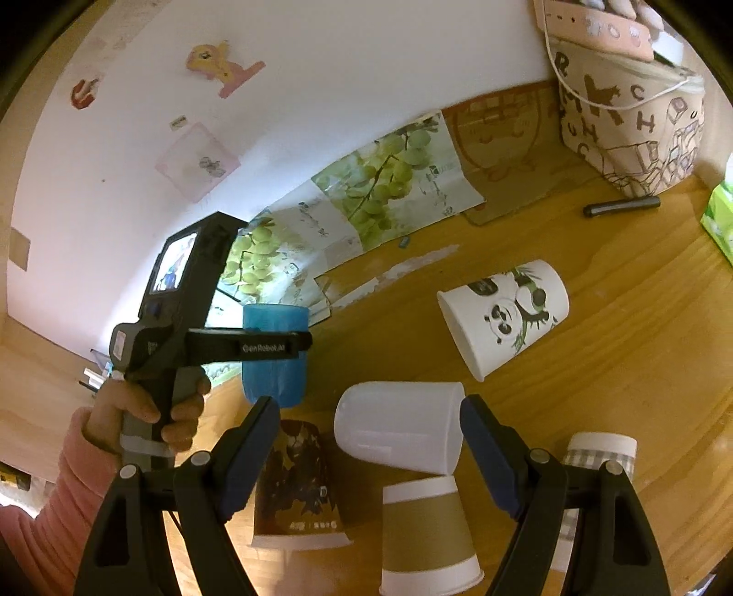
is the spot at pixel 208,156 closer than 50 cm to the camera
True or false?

true

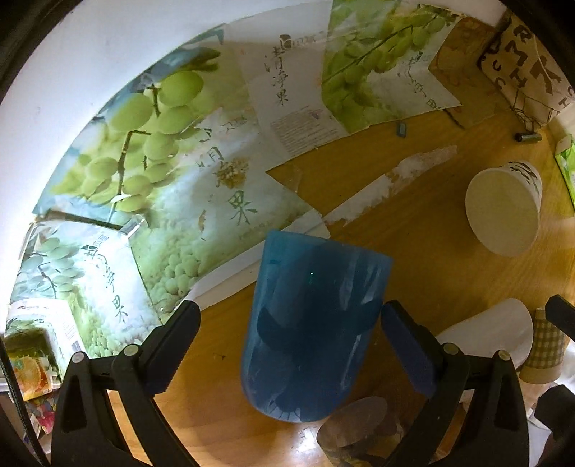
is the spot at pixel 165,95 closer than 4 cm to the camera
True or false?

false

